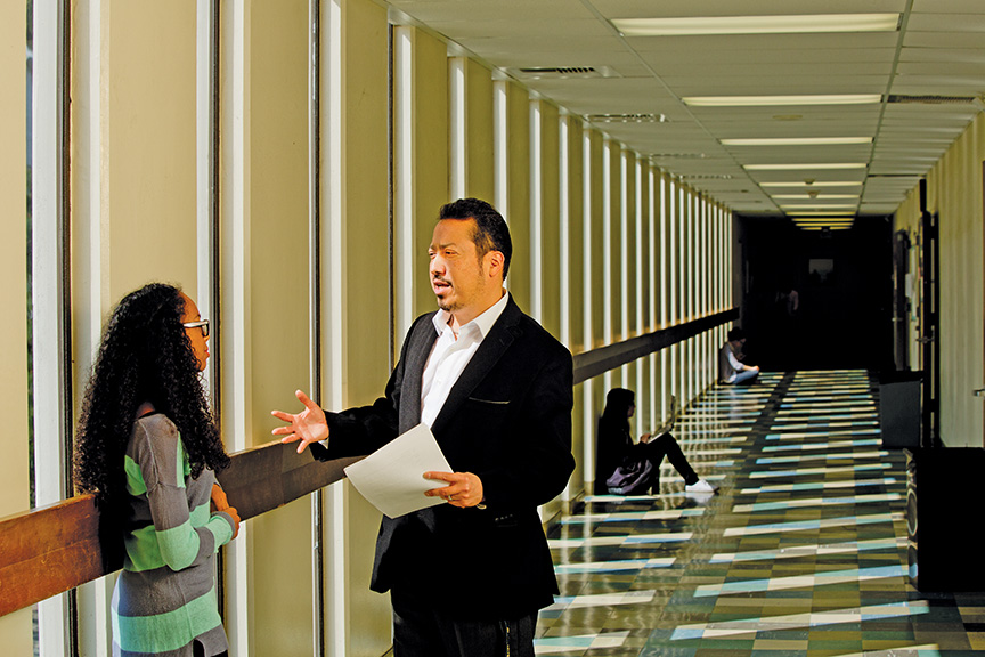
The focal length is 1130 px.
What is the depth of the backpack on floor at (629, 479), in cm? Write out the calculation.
Opposite edges: (606, 479), (651, 479)
Physical span ≈ 36.4 cm
Span in pixels = 651 - 606 = 45 px
Depth = focal length · physical span / span in pixels = 1130 · 36.4 / 45 = 914.0 cm
